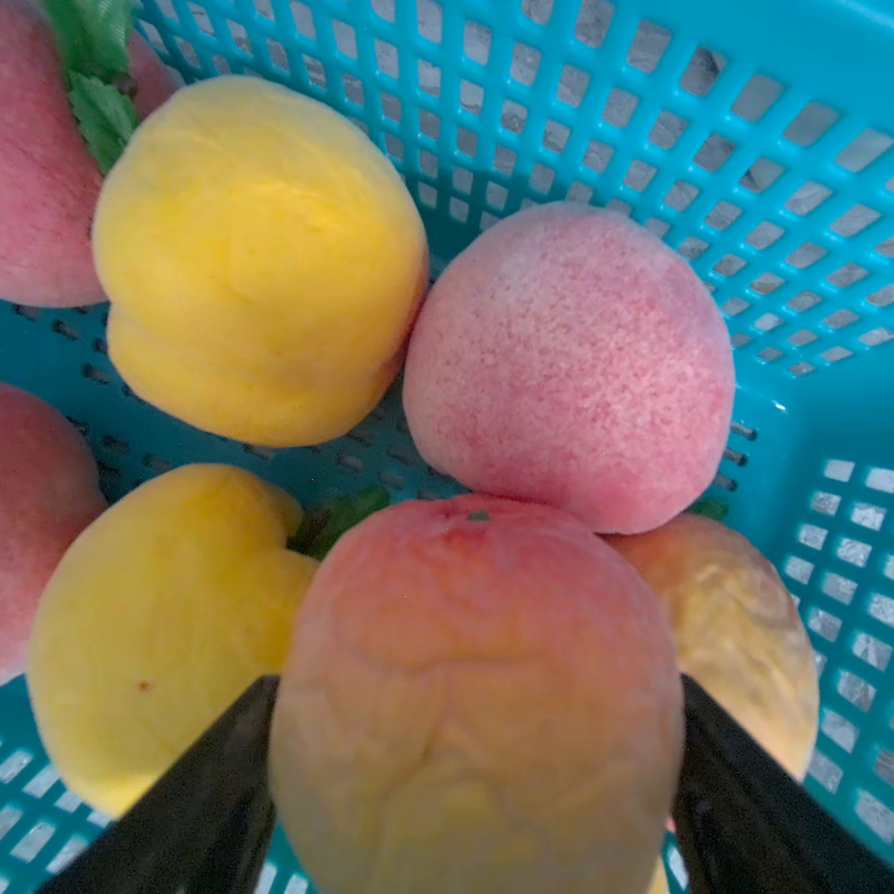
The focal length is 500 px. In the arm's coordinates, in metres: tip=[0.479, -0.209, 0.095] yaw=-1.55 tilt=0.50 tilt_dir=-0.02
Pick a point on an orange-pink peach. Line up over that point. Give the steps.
Orange-pink peach: pixel (474, 696)
Going straight down, the gripper lands at: (477, 706)
Offset right in the image ≈ -0.001 m
Offset up in the image ≈ 0.016 m
Image right, in the arm's axes = (cos(yaw), sin(yaw)) = (cos(-1.55), sin(-1.55)) = (0.021, -1.000)
Image up, in the arm's axes = (-sin(yaw), cos(yaw)) = (1.000, 0.021)
Move = offset right * image right + offset up * image up = -0.001 * (0.021, -1.000) + 0.016 * (1.000, 0.021) = (0.016, 0.001) m
New position = tip + move = (0.479, -0.209) + (0.016, 0.001) = (0.495, -0.208) m
Length of the move = sqrt(0.016^2 + 0.001^2) = 0.016 m
Lined up before moving (within 0.02 m)? 0.016 < 0.02, so yes
